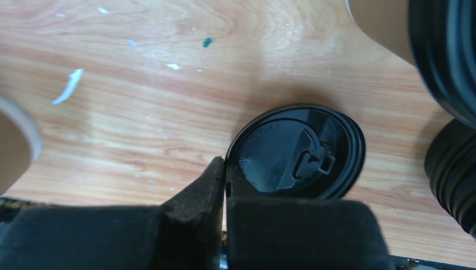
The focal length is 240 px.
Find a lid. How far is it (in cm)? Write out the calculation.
Pixel: (296, 151)
Endpoints: (229, 148), (364, 152)
Span in the image = sqrt((364 - 229)^2 + (152 - 148)^2) = 135 px
Physical span ≈ 8.9 cm
Depth = focal length * physical span / span in the image = 240 * 8.9 / 135 = 15.8 cm
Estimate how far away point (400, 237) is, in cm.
21.4
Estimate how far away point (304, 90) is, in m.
0.151
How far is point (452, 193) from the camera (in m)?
0.146
